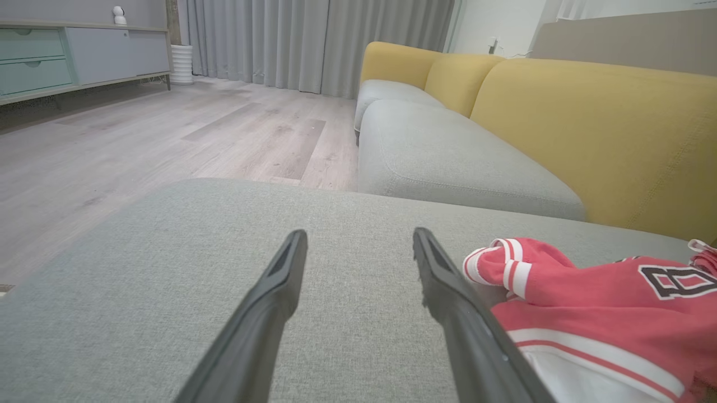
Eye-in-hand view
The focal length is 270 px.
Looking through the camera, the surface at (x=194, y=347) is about 19.1 cm away.
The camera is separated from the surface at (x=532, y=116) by 103.0 cm.
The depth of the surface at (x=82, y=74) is 156.4 cm.
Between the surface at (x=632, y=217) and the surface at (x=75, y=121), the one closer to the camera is the surface at (x=632, y=217).
